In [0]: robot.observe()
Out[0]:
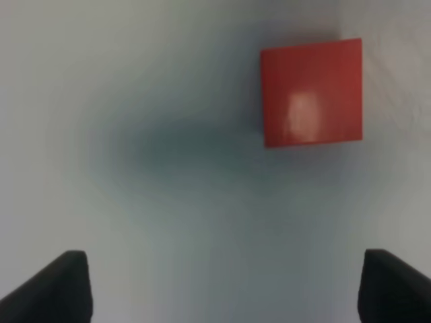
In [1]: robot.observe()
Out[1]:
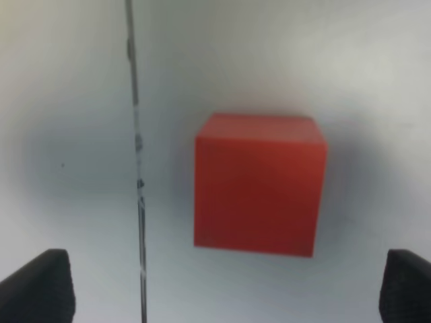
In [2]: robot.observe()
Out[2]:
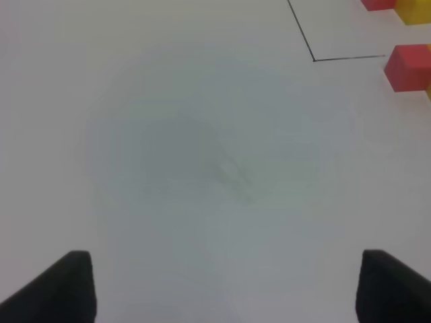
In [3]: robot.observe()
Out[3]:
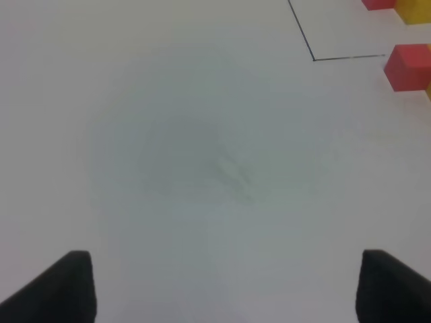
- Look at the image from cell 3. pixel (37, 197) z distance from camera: 15.2 inches
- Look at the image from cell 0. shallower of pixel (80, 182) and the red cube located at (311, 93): the red cube located at (311, 93)
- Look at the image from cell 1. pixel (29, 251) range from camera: 7.6 inches
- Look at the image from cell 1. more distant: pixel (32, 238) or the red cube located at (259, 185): pixel (32, 238)
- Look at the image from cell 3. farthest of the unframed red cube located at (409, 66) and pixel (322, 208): the unframed red cube located at (409, 66)
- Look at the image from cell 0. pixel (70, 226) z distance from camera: 9.2 inches
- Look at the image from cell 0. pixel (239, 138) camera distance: 8.5 inches
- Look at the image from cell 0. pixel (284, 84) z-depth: 6.8 inches
